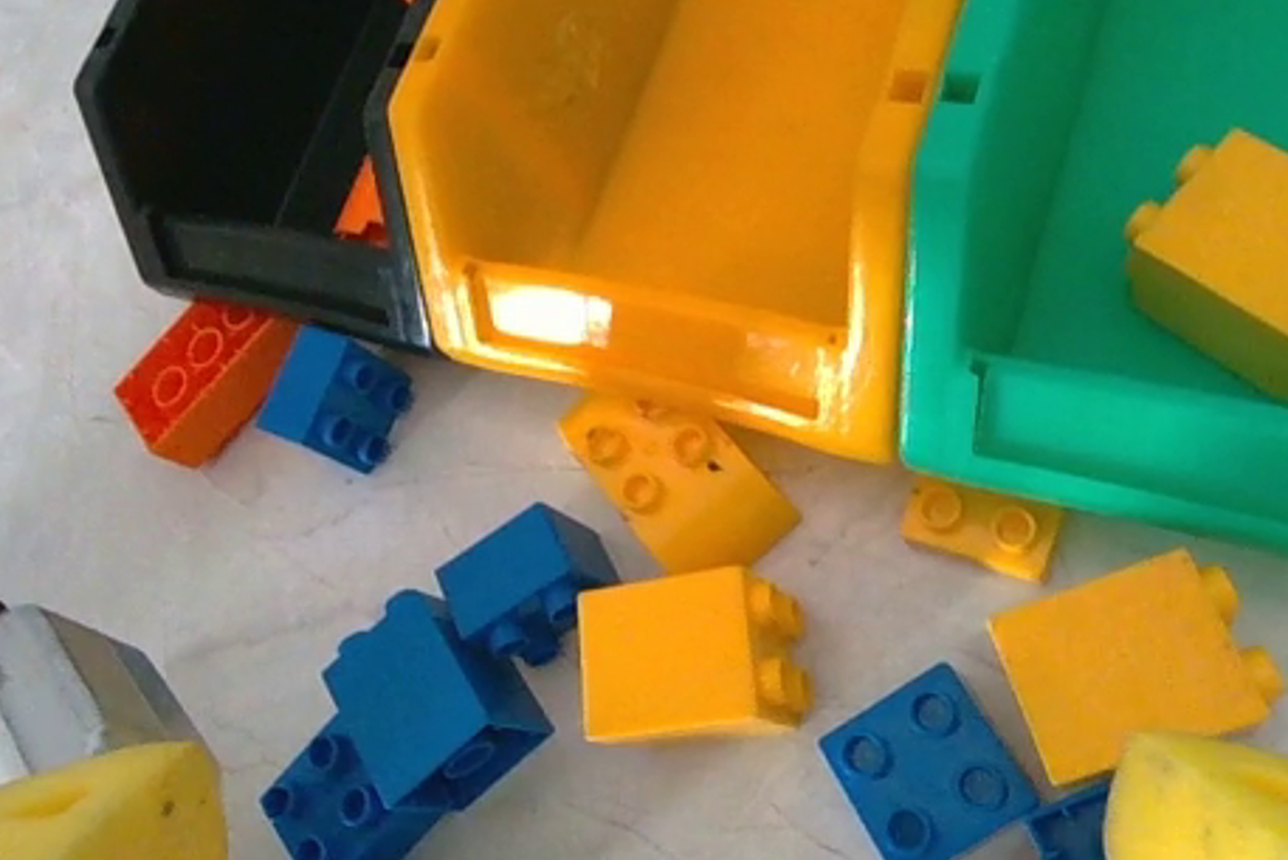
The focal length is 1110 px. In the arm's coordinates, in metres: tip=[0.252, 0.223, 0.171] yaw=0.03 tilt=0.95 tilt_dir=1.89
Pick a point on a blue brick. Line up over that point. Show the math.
Blue brick: at (928, 776)
Spot straight below the gripper: (932, 846)
Error right in the picture ~ 0.000 m
Error up in the picture ~ 0.013 m
Picture right, in the arm's axes = (cos(yaw), sin(yaw)) = (cos(0.03), sin(0.03)) = (1.000, 0.030)
Picture up, in the arm's axes = (-sin(yaw), cos(yaw)) = (-0.030, 1.000)
Move = error right * picture right + error up * picture up = 0.000 * (1.000, 0.030) + 0.013 * (-0.030, 1.000) = (0.000, 0.013) m
Goal = tip + move = (0.252, 0.223) + (0.000, 0.013) = (0.252, 0.236) m
Length of the move = sqrt(0.000**2 + 0.013**2) = 0.013 m
Lined up before the move (within 0.02 m)? 0.013 < 0.02, so yes
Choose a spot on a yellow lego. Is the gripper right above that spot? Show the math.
Yellow lego: at (1266, 260)
Spot straight below the gripper: (932, 846)
Error right in the picture ~ 0.077 m
Error up in the picture ~ 0.100 m
Picture right, in the arm's axes = (cos(yaw), sin(yaw)) = (cos(0.03), sin(0.03)) = (1.000, 0.030)
Picture up, in the arm's axes = (-sin(yaw), cos(yaw)) = (-0.030, 1.000)
Move = error right * picture right + error up * picture up = 0.077 * (1.000, 0.030) + 0.100 * (-0.030, 1.000) = (0.074, 0.102) m
Goal = tip + move = (0.252, 0.223) + (0.074, 0.102) = (0.326, 0.325) m
Length of the move = sqrt(0.074**2 + 0.102**2) = 0.126 m
Lined up (within 0.02 m)? 0.126 >= 0.02, so no
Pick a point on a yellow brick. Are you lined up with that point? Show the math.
Yellow brick: at (1111, 658)
Spot straight below the gripper: (932, 846)
Error right in the picture ~ 0.037 m
Error up in the picture ~ 0.031 m
Picture right, in the arm's axes = (cos(yaw), sin(yaw)) = (cos(0.03), sin(0.03)) = (1.000, 0.030)
Picture up, in the arm's axes = (-sin(yaw), cos(yaw)) = (-0.030, 1.000)
Move = error right * picture right + error up * picture up = 0.037 * (1.000, 0.030) + 0.031 * (-0.030, 1.000) = (0.036, 0.032) m
Goal = tip + move = (0.252, 0.223) + (0.036, 0.032) = (0.288, 0.255) m
Length of the move = sqrt(0.036**2 + 0.032**2) = 0.048 m
Lined up (within 0.02 m)? 0.048 >= 0.02, so no
